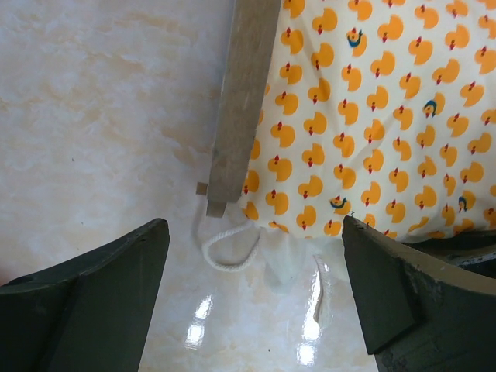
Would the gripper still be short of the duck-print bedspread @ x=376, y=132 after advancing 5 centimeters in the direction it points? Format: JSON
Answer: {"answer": true}
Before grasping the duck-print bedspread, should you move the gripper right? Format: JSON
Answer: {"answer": true}
